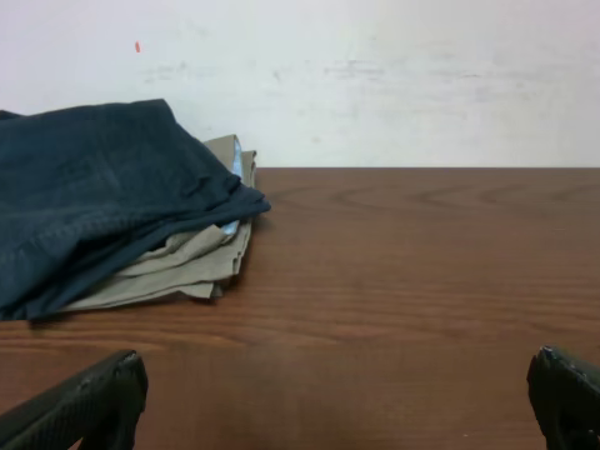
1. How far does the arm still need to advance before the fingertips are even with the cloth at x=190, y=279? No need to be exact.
Around 22 centimetres
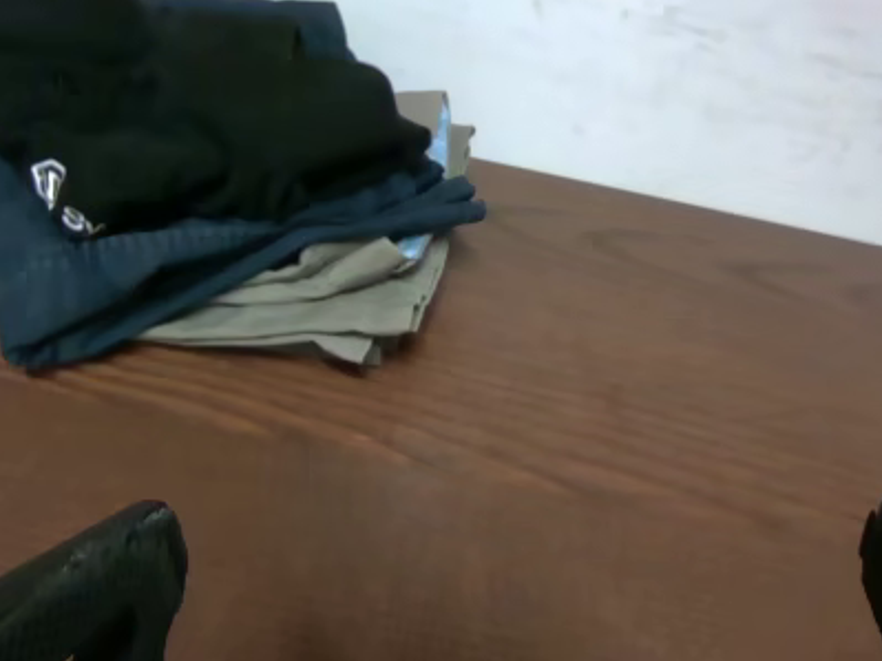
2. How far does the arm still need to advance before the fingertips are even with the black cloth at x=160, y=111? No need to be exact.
Around 26 centimetres
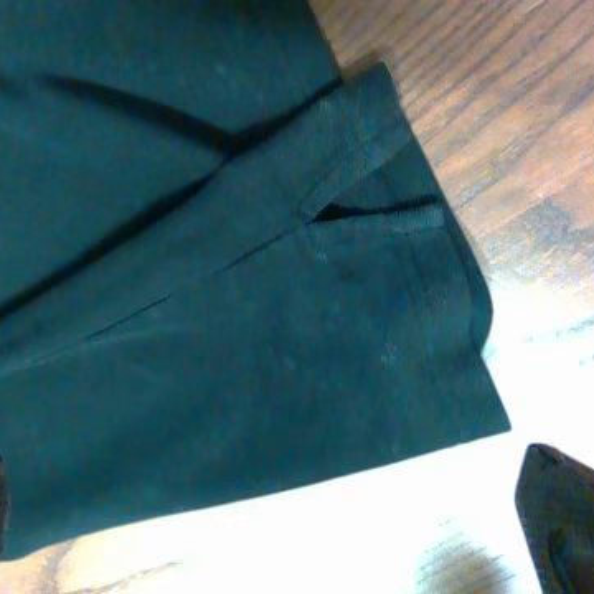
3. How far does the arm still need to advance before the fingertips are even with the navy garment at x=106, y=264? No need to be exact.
Around 15 centimetres
